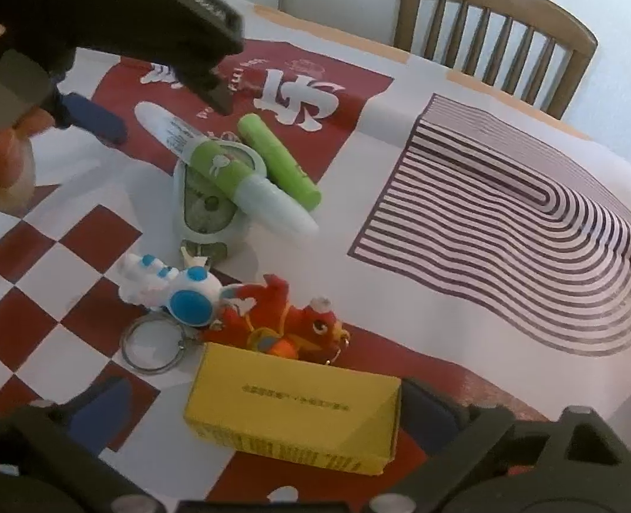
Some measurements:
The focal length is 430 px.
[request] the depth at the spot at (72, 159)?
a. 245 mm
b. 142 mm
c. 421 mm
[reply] a.
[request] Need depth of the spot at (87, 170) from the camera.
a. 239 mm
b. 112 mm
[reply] a.
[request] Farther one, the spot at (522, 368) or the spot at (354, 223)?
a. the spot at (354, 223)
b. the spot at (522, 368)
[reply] a.
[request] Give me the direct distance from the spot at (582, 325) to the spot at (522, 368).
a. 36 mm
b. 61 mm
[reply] b.
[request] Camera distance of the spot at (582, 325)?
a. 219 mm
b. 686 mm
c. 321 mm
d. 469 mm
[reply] a.
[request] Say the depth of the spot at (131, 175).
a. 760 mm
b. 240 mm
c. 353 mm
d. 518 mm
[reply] b.
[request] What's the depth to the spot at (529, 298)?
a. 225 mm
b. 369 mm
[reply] a.
